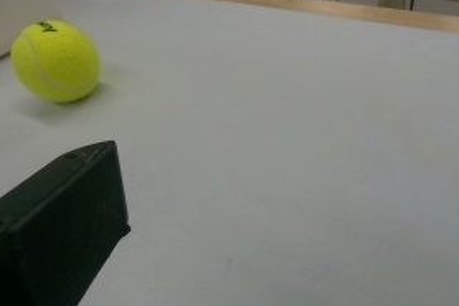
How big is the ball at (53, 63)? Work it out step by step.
Actual span: about 6.5 cm
Edge pixels: (28, 89), (84, 33)
Apparent span = sqrt((84 - 28)^2 + (89 - 33)^2) = 79 px
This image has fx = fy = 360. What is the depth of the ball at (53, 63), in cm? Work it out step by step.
Depth = focal length * actual span / apparent span = 360 * 6.5 / 79 = 29.6 cm
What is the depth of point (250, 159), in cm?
25.2
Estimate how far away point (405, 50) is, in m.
0.359
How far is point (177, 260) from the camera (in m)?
0.196
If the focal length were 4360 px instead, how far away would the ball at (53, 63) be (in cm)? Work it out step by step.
Depth = focal length * actual span / apparent span = 4360 * 6.5 / 79 = 358.7 cm
